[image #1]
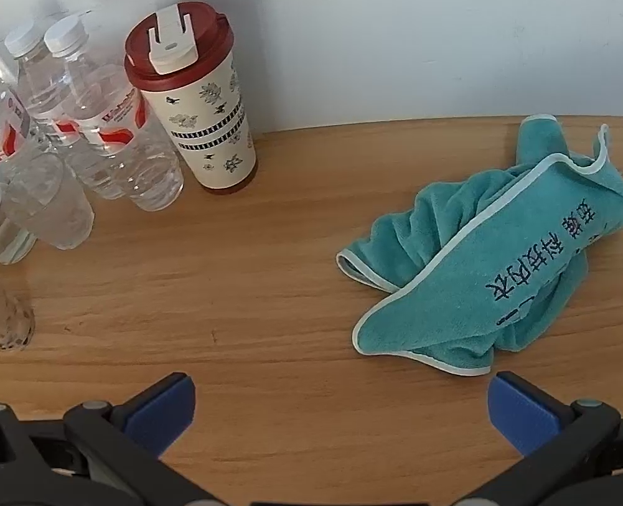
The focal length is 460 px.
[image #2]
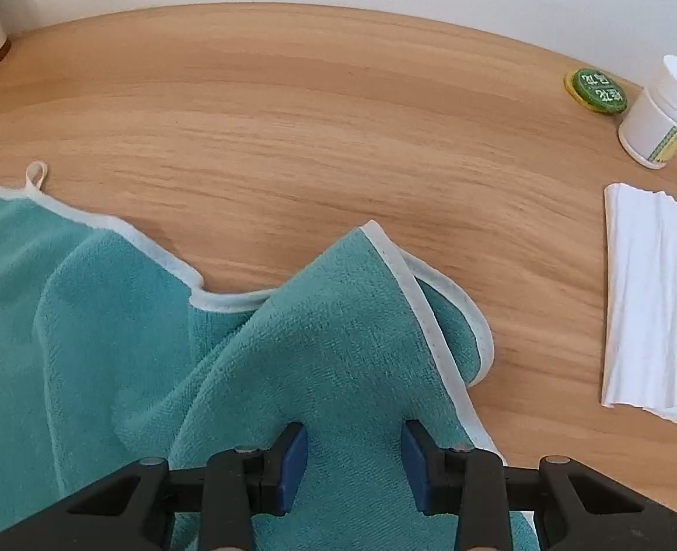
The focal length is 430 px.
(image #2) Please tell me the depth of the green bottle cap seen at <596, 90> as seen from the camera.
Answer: 233 mm.
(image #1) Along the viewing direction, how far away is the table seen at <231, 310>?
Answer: Its depth is about 391 mm.
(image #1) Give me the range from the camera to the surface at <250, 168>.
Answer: 434 mm from the camera.
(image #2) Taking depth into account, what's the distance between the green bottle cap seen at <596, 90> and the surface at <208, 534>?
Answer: Straight line: 309 mm.
